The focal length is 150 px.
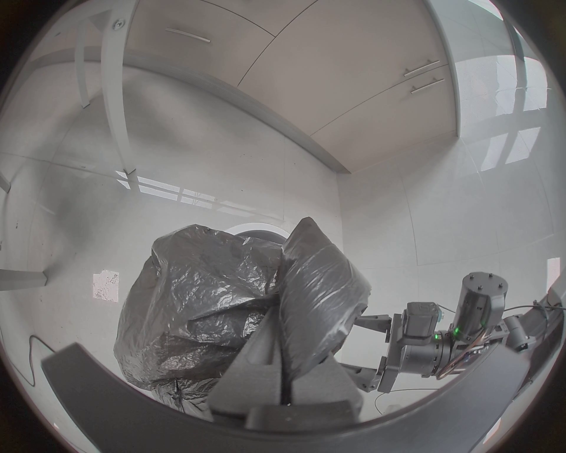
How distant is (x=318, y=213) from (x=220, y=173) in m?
0.505

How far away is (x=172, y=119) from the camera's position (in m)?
0.359

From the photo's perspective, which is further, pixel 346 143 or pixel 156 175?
pixel 346 143

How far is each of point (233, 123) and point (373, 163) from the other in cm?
77.6

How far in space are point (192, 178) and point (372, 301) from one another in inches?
37.13

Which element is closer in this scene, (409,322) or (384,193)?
(409,322)

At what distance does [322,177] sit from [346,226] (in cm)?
32.7

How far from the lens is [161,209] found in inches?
12.85

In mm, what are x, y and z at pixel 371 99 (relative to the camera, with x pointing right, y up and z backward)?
(332, 480, -416)

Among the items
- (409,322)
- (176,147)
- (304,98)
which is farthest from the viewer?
(304,98)

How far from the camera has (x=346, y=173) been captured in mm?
935

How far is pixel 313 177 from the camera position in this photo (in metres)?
0.803

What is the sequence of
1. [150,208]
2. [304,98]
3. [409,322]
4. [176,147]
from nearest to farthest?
[409,322]
[150,208]
[176,147]
[304,98]

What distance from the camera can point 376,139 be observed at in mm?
605

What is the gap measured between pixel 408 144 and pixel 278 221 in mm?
773

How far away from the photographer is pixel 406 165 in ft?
2.106

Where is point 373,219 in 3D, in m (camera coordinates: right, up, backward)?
(0.494, 0.040, -0.756)

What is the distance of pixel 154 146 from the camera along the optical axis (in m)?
0.322

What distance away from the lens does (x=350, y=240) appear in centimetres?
84.7

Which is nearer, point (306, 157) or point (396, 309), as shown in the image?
point (396, 309)

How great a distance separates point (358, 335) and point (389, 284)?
0.336 metres

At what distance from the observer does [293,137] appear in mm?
723

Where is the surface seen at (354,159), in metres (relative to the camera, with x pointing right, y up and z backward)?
(0.404, 0.380, -0.779)
